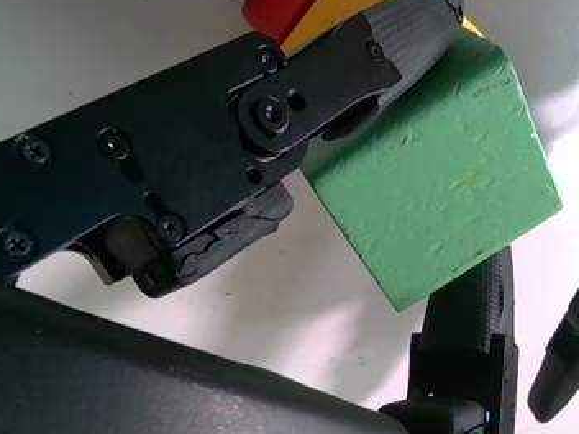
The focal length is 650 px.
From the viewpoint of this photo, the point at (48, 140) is 80 millimeters away.
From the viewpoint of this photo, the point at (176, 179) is 88 millimeters away.
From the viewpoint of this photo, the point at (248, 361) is 356 millimeters away.
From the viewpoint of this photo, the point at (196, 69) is 92 millimeters away.
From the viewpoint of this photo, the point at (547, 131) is 331 millimeters away.
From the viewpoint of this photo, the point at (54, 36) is 250 millimeters away.
